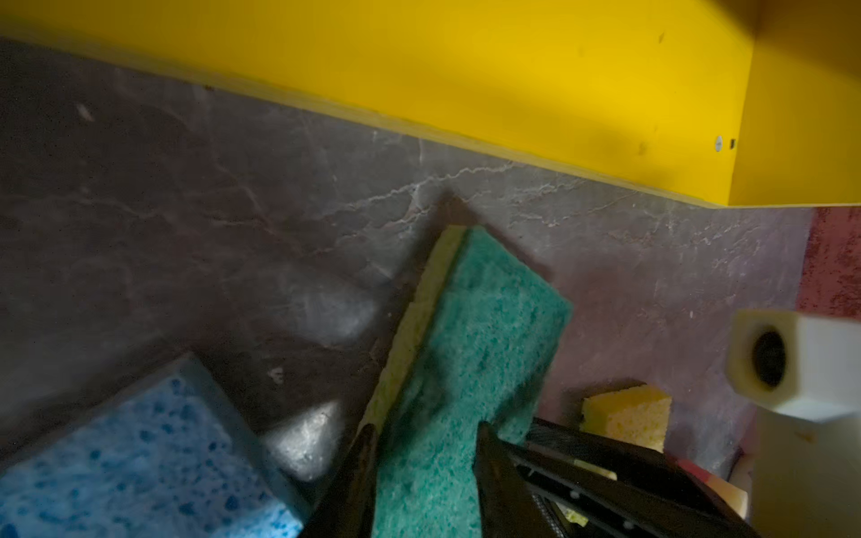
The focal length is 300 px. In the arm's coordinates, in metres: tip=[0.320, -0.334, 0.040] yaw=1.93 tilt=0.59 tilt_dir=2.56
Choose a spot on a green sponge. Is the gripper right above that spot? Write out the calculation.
Green sponge: at (500, 316)
Where the gripper would land: (415, 430)
Error right in the image ~ 0.037 m
Error up in the image ~ 0.030 m
Image right, in the arm's axes = (cos(yaw), sin(yaw)) = (cos(1.93), sin(1.93)) = (-0.352, 0.936)
Image up, in the arm's axes = (-sin(yaw), cos(yaw)) = (-0.936, -0.352)
Move = error right * image right + error up * image up = 0.037 * (-0.352, 0.936) + 0.030 * (-0.936, -0.352) = (-0.041, 0.024) m
Target = tip + move = (0.320, -0.334) + (-0.041, 0.024) = (0.279, -0.310) m
Distance to move = sqrt((-0.041)**2 + 0.024**2) = 0.048 m
Lined up (within 0.02 m)? 0.048 >= 0.02, so no
